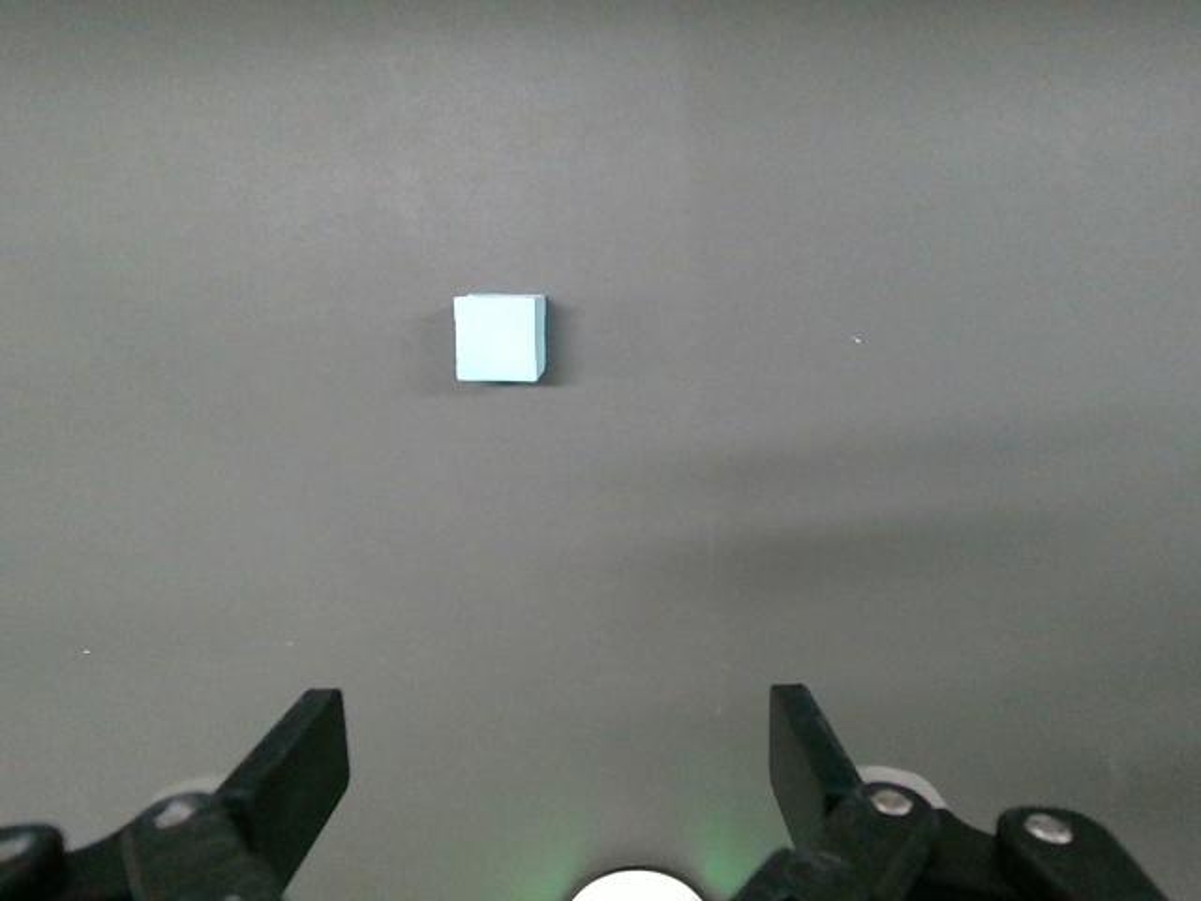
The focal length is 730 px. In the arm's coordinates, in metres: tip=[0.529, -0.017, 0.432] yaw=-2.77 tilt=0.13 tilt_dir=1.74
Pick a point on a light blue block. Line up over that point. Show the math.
Light blue block: at (498, 327)
Where the gripper would land: (607, 419)
Gap right in the picture ≈ -0.075 m
Gap up in the picture ≈ 0.077 m
Picture right, in the arm's axes = (cos(yaw), sin(yaw)) = (cos(-2.77), sin(-2.77)) = (-0.932, -0.363)
Picture up, in the arm's axes = (-sin(yaw), cos(yaw)) = (0.363, -0.932)
Move = gap right × picture right + gap up × picture up = -0.075 × (-0.932, -0.363) + 0.077 × (0.363, -0.932) = (0.098, -0.045) m
New position = tip + move = (0.529, -0.017) + (0.098, -0.045) = (0.627, -0.062) m
Length of the move = √(0.098² + (-0.045)²) = 0.108 m
Lined up already (within 0.02 m)? 0.108 ≥ 0.02, so no
